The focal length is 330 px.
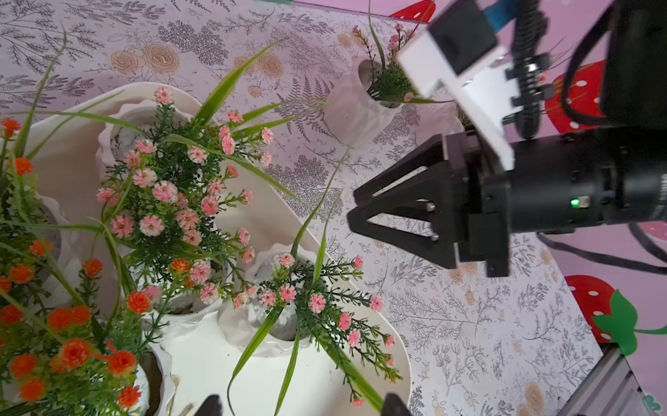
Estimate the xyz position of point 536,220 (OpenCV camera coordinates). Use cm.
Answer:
(11.2, 0.7, 19.5)

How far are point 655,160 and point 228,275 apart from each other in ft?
0.728

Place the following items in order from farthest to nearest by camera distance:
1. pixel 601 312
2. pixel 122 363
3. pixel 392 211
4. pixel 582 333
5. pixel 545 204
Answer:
1. pixel 601 312
2. pixel 582 333
3. pixel 392 211
4. pixel 545 204
5. pixel 122 363

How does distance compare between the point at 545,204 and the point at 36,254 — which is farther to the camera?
the point at 545,204

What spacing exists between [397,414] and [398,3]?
2.491 ft

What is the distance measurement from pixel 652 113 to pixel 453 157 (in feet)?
0.276

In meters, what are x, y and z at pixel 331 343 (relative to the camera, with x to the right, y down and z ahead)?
(-0.002, 0.086, 0.222)

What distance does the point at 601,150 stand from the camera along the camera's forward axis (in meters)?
0.186

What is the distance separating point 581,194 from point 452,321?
320 millimetres

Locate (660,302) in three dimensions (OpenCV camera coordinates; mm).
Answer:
(553, 152, 607)

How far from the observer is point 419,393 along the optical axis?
39.5cm

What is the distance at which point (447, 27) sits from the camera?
0.575 feet

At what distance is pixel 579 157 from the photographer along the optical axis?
189 millimetres

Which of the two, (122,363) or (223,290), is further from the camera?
(223,290)

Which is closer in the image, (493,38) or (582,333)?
(493,38)

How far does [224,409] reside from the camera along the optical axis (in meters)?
0.283

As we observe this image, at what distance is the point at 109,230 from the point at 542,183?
0.745 ft

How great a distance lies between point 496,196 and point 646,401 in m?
0.737

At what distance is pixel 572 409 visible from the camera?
0.529 metres

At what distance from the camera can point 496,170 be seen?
191 millimetres

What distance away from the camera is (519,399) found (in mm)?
476

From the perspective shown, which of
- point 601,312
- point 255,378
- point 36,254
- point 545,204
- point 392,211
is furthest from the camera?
point 601,312

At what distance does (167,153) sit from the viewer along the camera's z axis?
0.200m
